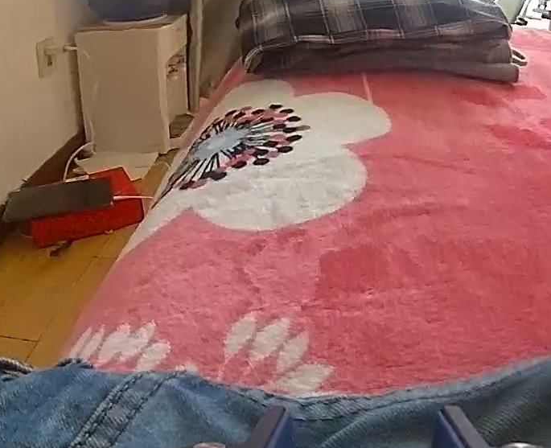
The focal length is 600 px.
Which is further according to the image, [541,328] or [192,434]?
[541,328]

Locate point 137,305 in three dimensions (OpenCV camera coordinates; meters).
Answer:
(-0.061, 0.034, 0.260)

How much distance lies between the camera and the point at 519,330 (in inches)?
8.71

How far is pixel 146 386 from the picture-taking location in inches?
6.05

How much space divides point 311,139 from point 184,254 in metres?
0.139

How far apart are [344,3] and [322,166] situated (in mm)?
235

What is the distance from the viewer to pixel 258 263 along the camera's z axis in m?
0.275

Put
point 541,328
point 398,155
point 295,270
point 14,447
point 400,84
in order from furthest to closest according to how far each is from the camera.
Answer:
1. point 400,84
2. point 398,155
3. point 295,270
4. point 541,328
5. point 14,447

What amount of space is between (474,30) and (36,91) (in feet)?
3.740

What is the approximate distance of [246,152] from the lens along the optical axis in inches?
15.29

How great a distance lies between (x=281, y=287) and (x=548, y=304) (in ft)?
0.373

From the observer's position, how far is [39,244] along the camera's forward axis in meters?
1.198

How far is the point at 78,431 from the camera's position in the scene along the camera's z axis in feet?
0.460

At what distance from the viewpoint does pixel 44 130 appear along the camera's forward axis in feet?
4.600

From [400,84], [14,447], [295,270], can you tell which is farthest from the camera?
[400,84]

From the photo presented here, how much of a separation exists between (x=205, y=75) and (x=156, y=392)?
5.548ft

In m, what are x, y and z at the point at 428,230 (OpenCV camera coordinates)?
(0.073, 0.003, 0.287)

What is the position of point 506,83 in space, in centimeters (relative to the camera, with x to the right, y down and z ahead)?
(21.0, -13.5, 52.6)

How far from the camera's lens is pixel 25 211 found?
3.935 feet

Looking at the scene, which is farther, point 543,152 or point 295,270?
point 543,152

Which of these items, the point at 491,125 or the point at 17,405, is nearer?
the point at 17,405

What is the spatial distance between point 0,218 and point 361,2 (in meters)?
0.992

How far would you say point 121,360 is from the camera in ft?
0.744
